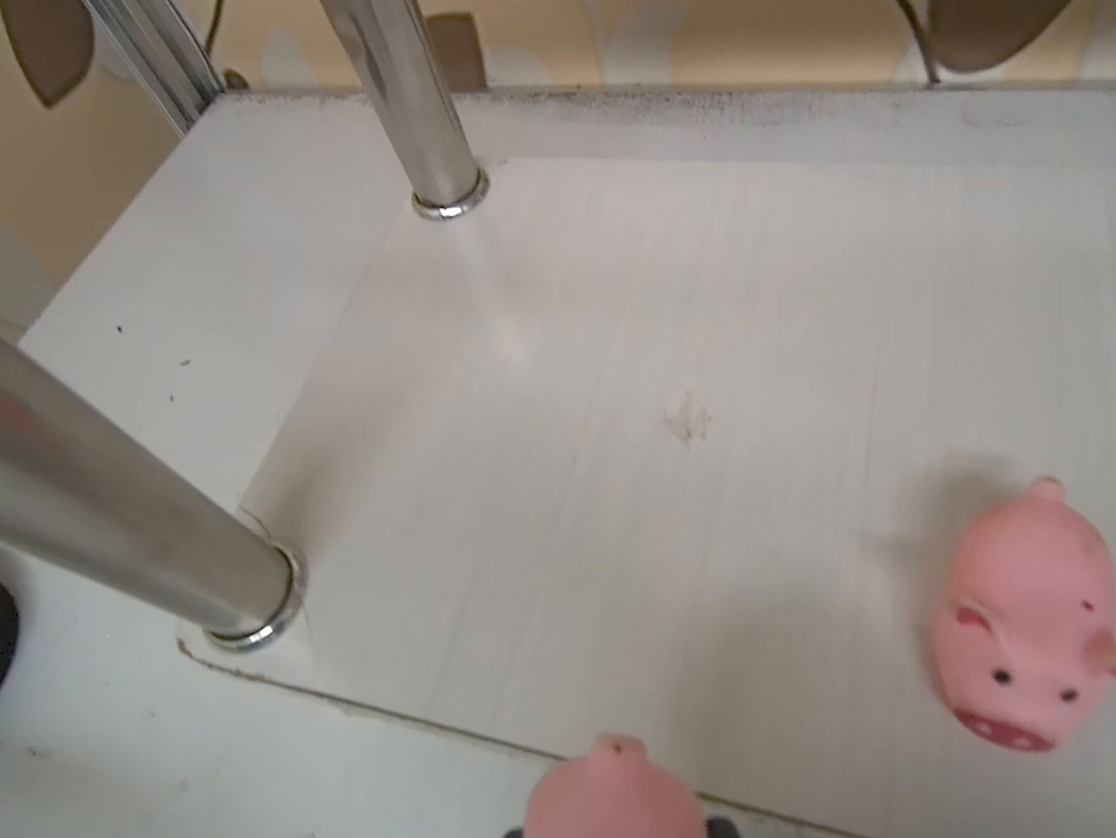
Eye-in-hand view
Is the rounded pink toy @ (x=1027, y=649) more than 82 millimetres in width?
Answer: Nope
